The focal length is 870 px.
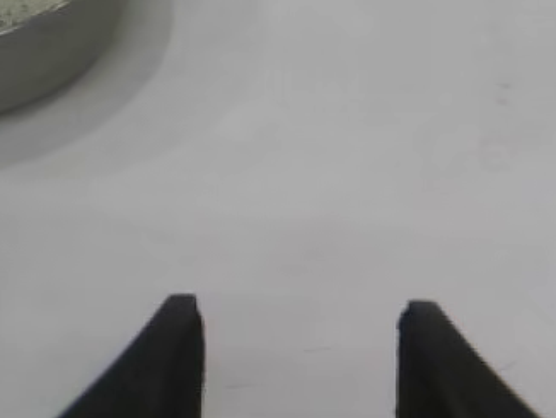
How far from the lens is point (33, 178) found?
1.206 feet

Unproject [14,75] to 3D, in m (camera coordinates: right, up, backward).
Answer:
(-0.105, 0.053, -0.349)

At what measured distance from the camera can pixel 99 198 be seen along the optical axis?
36.1cm

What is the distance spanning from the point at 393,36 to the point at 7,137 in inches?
7.14

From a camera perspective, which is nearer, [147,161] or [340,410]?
[340,410]

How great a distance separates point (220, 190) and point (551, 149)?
142 mm

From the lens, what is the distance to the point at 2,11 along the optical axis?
414mm

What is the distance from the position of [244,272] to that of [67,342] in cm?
6.9

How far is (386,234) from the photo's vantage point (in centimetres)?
34.6

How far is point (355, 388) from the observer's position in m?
0.310

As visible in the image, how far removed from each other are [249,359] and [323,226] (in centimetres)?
6.3

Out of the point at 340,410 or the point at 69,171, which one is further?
the point at 69,171

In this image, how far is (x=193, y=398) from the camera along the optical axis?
0.107 meters

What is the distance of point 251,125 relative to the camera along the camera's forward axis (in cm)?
38.1

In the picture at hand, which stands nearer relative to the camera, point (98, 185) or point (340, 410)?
point (340, 410)

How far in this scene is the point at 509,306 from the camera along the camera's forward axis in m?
0.327

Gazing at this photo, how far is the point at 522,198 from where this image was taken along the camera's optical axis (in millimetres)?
355

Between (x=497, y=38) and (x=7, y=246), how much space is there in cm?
23.8

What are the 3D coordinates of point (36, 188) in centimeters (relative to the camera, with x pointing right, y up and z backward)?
(-9.9, 0.9, -36.4)

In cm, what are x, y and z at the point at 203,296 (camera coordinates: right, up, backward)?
(-2.8, -3.2, -33.3)

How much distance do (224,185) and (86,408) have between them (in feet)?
0.900
